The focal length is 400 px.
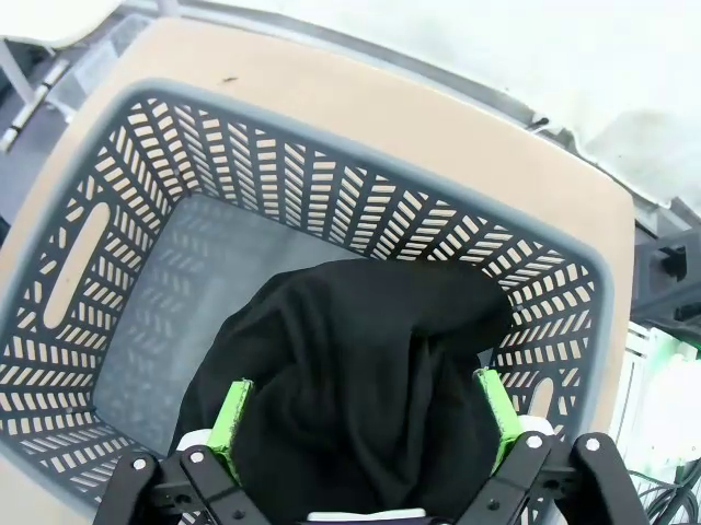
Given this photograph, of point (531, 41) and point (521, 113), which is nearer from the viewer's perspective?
point (531, 41)

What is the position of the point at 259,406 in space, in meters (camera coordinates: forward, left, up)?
(0.157, 0.038, -0.060)

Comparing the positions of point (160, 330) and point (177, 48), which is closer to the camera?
point (160, 330)

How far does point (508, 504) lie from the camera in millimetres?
70

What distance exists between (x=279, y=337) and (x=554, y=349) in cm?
16.4

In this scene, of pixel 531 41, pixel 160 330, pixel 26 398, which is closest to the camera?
pixel 26 398

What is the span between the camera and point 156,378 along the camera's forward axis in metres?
0.26

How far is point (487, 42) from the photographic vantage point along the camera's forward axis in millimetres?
1194

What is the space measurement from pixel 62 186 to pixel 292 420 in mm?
164

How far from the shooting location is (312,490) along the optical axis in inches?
5.49

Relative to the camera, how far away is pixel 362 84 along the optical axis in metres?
0.36

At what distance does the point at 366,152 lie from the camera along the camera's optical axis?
190 millimetres

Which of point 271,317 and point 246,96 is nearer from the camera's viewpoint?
point 271,317

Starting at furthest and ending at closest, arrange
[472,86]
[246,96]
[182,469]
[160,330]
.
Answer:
[472,86]
[246,96]
[160,330]
[182,469]

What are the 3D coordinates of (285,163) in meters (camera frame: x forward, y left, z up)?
(0.220, 0.036, 0.057)

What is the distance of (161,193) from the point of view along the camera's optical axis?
0.873ft

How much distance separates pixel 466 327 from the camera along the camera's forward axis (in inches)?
7.09

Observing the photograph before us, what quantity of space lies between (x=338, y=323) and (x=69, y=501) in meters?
0.16

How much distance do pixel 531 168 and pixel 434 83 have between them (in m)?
1.23

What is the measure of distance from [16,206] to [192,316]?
1440 mm

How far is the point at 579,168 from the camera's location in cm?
36.8

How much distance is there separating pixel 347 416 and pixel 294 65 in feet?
1.08

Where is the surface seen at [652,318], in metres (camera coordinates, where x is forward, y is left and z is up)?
(1.195, -1.159, -0.213)
